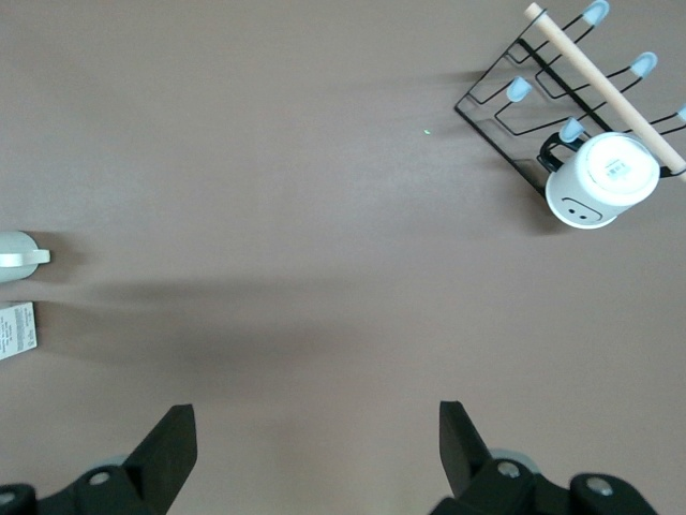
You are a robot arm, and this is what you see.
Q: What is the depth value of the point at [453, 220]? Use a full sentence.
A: The point at [453, 220] appears at a camera distance of 61.9 centimeters.
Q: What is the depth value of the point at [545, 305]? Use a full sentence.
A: The point at [545, 305] appears at a camera distance of 62.8 centimeters.
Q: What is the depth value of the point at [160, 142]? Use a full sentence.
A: The point at [160, 142] appears at a camera distance of 62.0 centimeters.
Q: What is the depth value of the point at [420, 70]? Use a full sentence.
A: The point at [420, 70] appears at a camera distance of 59.7 centimeters.
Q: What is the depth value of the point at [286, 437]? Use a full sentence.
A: The point at [286, 437] appears at a camera distance of 66.5 centimeters.
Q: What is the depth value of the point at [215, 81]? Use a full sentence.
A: The point at [215, 81] appears at a camera distance of 60.8 centimeters.
